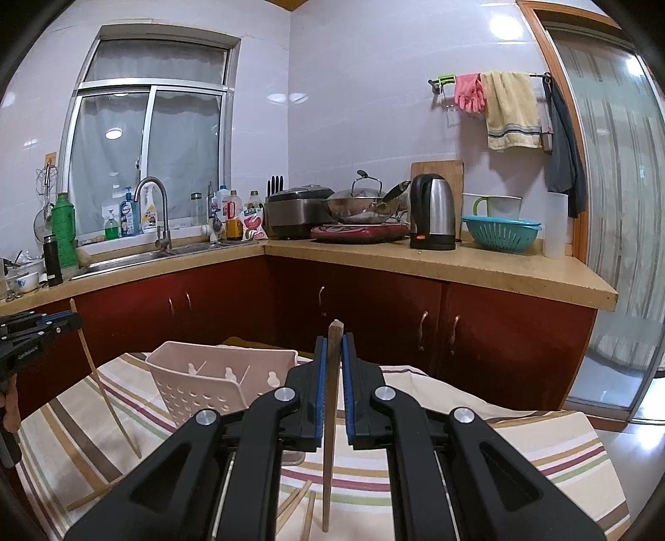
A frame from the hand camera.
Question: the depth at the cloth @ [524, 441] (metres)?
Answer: Approximately 0.235 metres.

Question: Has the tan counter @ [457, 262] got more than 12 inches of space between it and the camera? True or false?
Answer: True.

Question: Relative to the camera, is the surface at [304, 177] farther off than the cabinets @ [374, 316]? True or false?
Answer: True.

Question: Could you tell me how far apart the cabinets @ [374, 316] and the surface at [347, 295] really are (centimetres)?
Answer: Around 11.0 centimetres.

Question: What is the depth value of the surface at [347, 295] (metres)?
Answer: Approximately 0.752 metres.

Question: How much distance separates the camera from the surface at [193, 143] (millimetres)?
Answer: Looks like 1321 millimetres.

